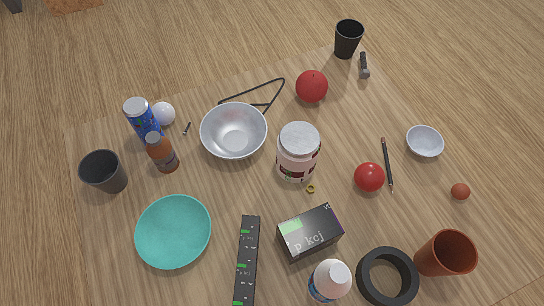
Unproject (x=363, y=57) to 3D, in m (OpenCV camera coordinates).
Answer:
(0.253, -0.262, 0.890)

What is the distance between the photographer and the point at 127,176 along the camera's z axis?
721 millimetres

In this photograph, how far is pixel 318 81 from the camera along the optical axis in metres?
0.778

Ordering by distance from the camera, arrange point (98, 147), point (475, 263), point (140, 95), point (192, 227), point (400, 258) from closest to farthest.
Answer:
point (475, 263) < point (400, 258) < point (192, 227) < point (98, 147) < point (140, 95)

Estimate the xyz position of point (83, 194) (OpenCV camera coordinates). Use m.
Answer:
(-0.412, 0.091, 0.707)

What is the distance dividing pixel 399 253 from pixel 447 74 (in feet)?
5.383

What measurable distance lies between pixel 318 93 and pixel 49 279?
1328mm

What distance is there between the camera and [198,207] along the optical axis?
0.674 meters

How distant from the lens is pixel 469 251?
567 mm

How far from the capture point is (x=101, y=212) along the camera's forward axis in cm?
68.8

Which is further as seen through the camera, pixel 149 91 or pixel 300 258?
pixel 149 91

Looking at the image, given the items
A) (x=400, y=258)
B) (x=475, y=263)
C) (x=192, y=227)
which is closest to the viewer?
(x=475, y=263)

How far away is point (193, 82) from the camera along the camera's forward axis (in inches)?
72.13

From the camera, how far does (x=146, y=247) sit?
25.14 inches

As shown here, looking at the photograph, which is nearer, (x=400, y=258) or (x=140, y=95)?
(x=400, y=258)

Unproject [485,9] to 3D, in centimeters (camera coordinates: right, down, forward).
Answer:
(143.9, -96.9, 218.0)

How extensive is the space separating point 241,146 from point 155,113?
21.5 cm

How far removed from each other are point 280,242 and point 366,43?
1.710 metres

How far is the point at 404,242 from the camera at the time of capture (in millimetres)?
667

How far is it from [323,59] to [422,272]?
0.590m

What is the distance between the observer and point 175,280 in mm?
625

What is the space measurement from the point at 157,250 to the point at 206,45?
5.208 ft
